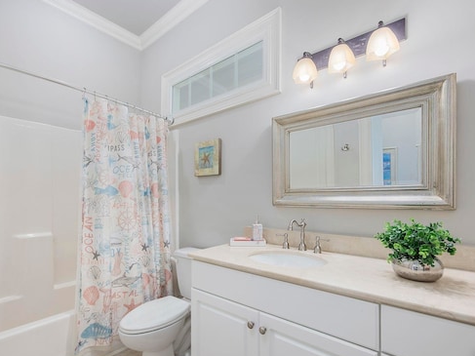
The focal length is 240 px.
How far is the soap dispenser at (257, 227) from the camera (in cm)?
152.2
